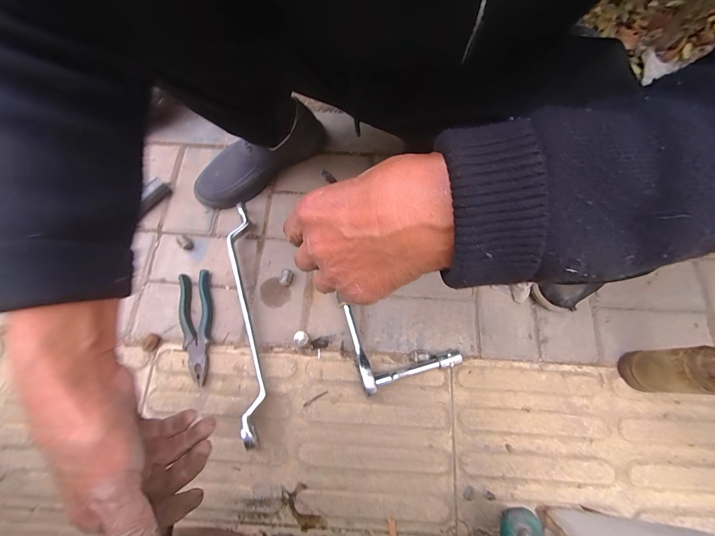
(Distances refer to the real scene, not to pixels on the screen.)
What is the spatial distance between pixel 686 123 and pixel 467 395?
0.460 m

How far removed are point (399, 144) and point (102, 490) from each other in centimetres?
63.3

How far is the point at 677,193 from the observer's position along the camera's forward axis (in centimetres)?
12.3

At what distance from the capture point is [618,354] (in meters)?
0.515

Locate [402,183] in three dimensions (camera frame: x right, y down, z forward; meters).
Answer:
(0.022, -0.041, 0.145)

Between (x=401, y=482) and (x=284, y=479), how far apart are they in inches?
6.95

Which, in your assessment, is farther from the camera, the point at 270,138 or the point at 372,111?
the point at 270,138

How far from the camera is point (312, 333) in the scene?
52.4cm

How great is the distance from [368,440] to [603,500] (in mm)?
359

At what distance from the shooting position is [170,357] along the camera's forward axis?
506 mm

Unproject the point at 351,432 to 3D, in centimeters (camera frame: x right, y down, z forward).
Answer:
(-0.9, 26.2, 47.9)

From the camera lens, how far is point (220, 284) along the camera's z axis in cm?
54.6

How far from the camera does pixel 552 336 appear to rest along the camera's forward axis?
51.6cm

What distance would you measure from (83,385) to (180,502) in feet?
0.433

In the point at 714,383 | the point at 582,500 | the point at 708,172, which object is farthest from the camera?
the point at 582,500

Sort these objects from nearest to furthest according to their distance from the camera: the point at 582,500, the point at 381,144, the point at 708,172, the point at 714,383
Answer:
the point at 708,172
the point at 714,383
the point at 582,500
the point at 381,144

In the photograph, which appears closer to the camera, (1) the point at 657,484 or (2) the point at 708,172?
(2) the point at 708,172

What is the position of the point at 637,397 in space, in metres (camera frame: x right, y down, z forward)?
(0.461, 0.213, 0.495)

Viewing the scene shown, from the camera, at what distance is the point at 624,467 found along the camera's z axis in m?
0.463

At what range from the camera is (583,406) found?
0.487 m

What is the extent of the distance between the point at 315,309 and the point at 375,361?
5.42 inches

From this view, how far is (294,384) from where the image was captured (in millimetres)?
497
